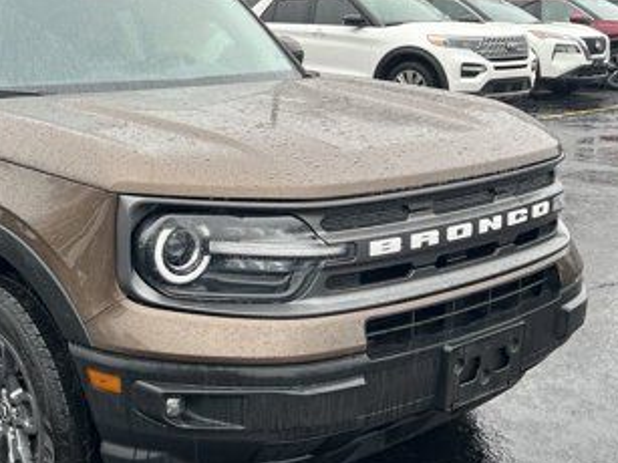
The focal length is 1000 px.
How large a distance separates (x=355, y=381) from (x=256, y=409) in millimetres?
270

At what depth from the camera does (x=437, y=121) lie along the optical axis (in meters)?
3.32

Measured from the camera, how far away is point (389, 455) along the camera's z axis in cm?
376

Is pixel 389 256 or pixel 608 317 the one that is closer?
pixel 389 256

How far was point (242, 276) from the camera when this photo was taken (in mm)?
2572

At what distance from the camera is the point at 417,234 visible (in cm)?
277

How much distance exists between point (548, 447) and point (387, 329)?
4.91ft

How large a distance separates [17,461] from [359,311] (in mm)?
1218

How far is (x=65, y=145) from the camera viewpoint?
2.73 m

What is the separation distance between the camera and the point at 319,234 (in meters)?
2.60

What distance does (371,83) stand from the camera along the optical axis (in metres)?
4.21

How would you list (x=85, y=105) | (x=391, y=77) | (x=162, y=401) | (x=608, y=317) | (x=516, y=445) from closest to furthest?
(x=162, y=401) < (x=85, y=105) < (x=516, y=445) < (x=608, y=317) < (x=391, y=77)

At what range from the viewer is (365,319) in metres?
2.62

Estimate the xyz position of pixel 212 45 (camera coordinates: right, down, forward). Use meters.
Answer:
(-0.41, -0.78, 4.16)

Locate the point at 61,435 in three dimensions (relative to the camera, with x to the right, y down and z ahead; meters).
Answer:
(-0.69, 0.57, 2.72)

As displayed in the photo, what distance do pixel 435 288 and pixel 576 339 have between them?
2.57m

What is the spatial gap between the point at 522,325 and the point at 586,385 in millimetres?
1621

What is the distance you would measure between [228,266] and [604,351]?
296cm

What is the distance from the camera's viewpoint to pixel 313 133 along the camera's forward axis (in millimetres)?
2974

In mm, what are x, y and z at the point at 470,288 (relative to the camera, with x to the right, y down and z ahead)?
(448, 163, 2893)

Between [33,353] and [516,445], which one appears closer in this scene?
[33,353]

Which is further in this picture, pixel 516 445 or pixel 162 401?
pixel 516 445

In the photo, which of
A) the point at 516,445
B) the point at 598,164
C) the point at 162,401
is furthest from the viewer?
the point at 598,164
